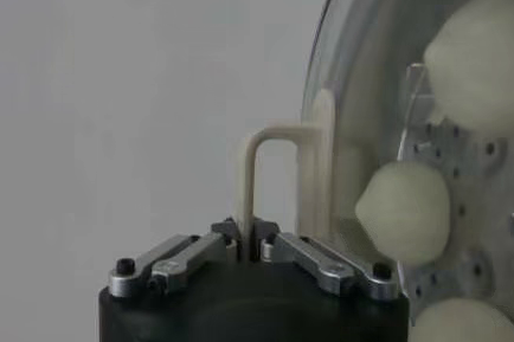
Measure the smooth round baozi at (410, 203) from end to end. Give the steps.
Real span ≈ 6.9 cm
Edge pixels: (386, 254), (429, 167)
Span in pixels = √((429 - 386)² + (254 - 167)²) = 97 px
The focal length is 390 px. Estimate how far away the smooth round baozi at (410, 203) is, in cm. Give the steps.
Distance from the camera = focal length × real span / span in pixels = 390 × 6.9 / 97 = 27.7 cm
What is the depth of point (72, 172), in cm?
50.5
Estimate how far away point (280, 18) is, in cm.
51.3
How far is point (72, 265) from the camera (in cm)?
50.5
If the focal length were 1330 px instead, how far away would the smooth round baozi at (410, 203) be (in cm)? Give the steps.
Distance from the camera = focal length × real span / span in pixels = 1330 × 6.9 / 97 = 94.6 cm
